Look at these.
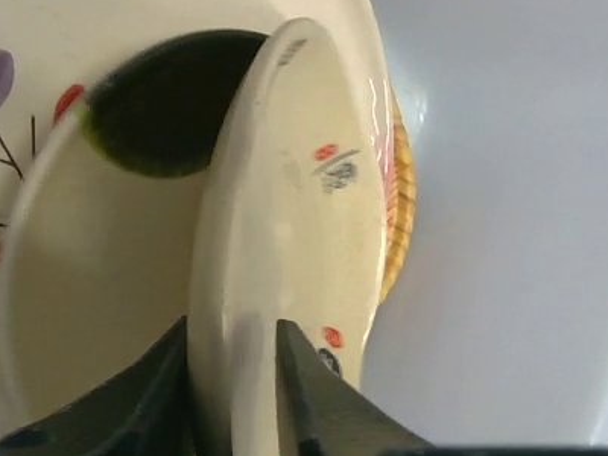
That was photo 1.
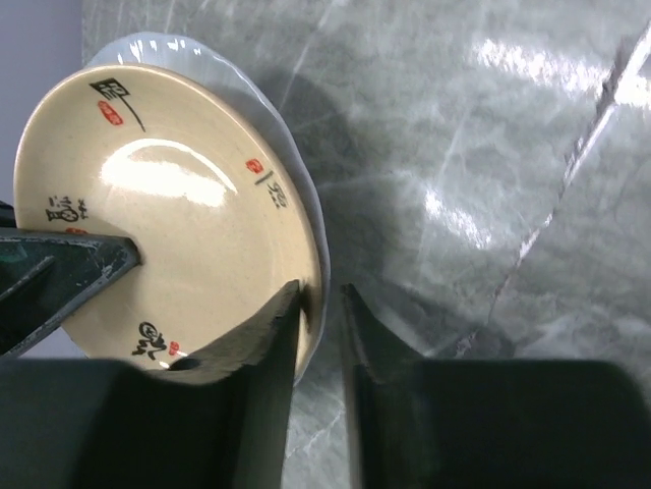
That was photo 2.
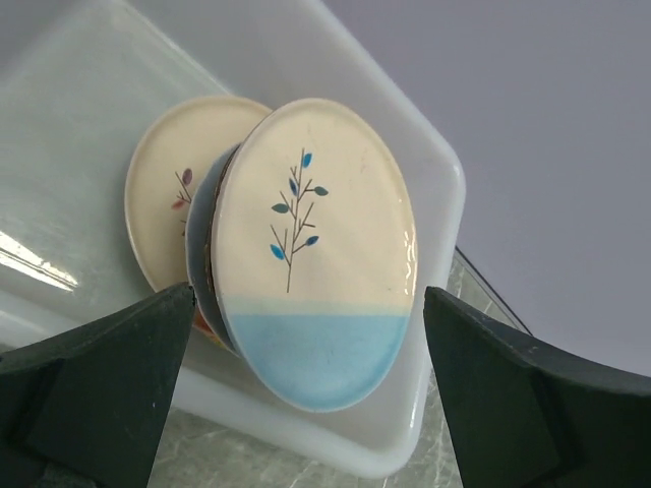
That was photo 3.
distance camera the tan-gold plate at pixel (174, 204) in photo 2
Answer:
Its depth is about 17.5 cm.
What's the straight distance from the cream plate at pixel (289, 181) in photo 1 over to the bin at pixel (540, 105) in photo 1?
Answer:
roughly 16.5 cm
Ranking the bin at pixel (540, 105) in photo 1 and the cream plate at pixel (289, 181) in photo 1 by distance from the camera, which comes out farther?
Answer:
The bin.
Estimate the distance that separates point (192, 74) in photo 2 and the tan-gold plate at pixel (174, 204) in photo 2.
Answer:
Straight line: 5.4 cm.
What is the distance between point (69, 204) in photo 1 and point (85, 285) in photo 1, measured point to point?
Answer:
Straight line: 2.2 cm.
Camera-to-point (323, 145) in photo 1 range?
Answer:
Somewhere near 17.7 cm.
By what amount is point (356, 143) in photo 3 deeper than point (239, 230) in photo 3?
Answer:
Around 7.6 cm, I think.
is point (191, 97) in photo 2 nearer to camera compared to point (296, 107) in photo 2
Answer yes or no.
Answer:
yes
